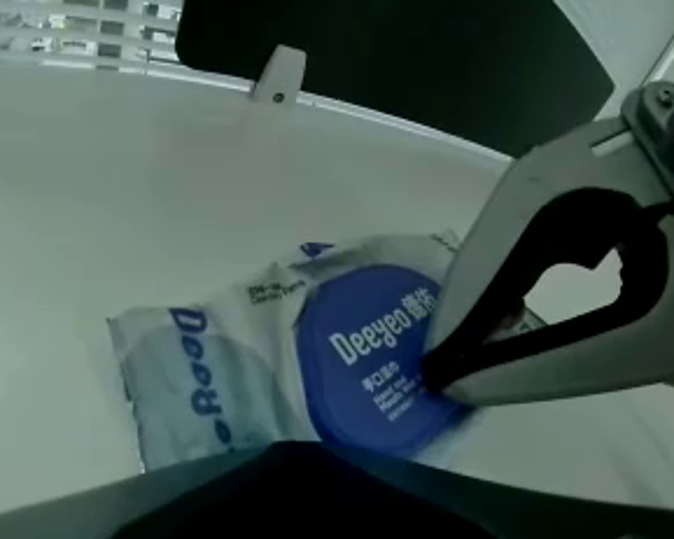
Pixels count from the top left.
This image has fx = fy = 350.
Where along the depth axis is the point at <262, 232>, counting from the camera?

19.1 centimetres

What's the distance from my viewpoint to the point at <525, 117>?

52.0 centimetres

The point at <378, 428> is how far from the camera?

11.2 centimetres

